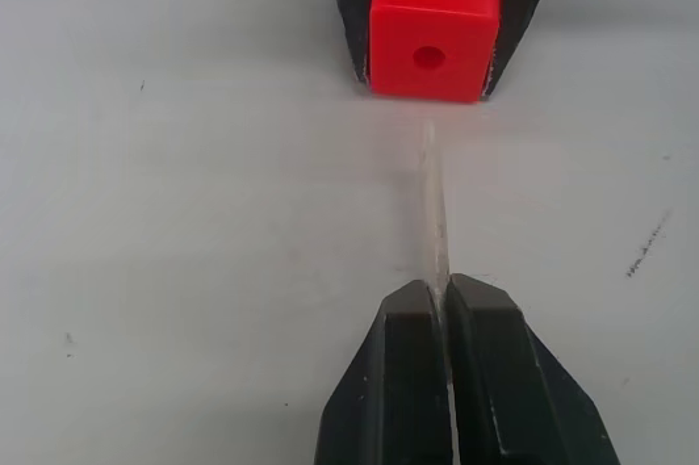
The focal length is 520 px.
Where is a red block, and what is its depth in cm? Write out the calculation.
Location: (435, 15)
Opposite edges: (371, 17), (498, 17)
Apparent span = 498 - 371 = 127 px
Actual span ≈ 2.8 cm
Depth = focal length * actual span / apparent span = 520 * 2.8 / 127 = 11.5 cm
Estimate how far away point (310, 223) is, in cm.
11.9
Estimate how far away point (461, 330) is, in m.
0.077
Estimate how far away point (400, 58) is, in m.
0.123
